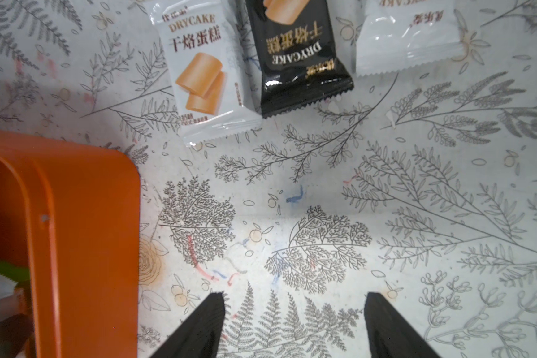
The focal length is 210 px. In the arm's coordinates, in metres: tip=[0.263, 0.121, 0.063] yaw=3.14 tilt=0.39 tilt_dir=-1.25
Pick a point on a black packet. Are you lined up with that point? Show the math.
Black packet: pixel (306, 75)
Where the gripper would land: (304, 255)
Offset right in the picture ≈ 0.002 m
Offset up in the picture ≈ 0.105 m
Picture right, in the arm's axes = (cos(yaw), sin(yaw)) = (cos(3.14), sin(3.14)) = (-1.000, 0.002)
Picture up, in the arm's axes = (-sin(yaw), cos(yaw)) = (-0.002, -1.000)
Move = offset right × picture right + offset up × picture up = 0.002 × (-1.000, 0.002) + 0.105 × (-0.002, -1.000) = (-0.002, -0.105) m
Target = tip + move = (0.263, 0.121) + (-0.002, -0.105) = (0.261, 0.016) m
Length of the move = √((-0.002)² + (-0.105)²) = 0.105 m
Lined up (within 0.02 m)? 0.105 ≥ 0.02, so no
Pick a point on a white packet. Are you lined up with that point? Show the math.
White packet: pixel (409, 35)
Where the gripper would land: (304, 255)
Offset right in the picture ≈ 0.056 m
Offset up in the picture ≈ 0.124 m
Picture right, in the arm's axes = (cos(yaw), sin(yaw)) = (cos(3.14), sin(3.14)) = (-1.000, 0.002)
Picture up, in the arm's axes = (-sin(yaw), cos(yaw)) = (-0.002, -1.000)
Move = offset right × picture right + offset up × picture up = 0.056 × (-1.000, 0.002) + 0.124 × (-0.002, -1.000) = (-0.056, -0.124) m
Target = tip + move = (0.263, 0.121) + (-0.056, -0.124) = (0.207, -0.003) m
Length of the move = √((-0.056)² + (-0.124)²) = 0.136 m
Lined up (within 0.02 m)? 0.136 ≥ 0.02, so no
